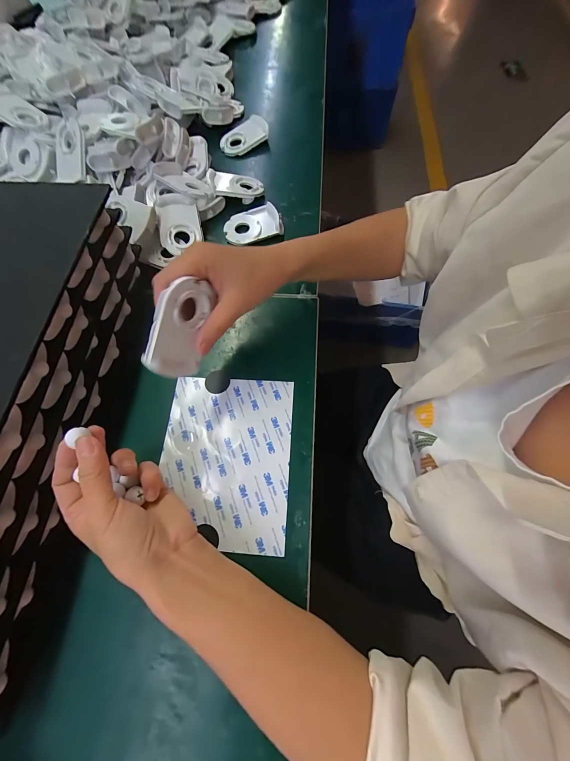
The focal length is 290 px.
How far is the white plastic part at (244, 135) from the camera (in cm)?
50.2
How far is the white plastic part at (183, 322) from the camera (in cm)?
24.4
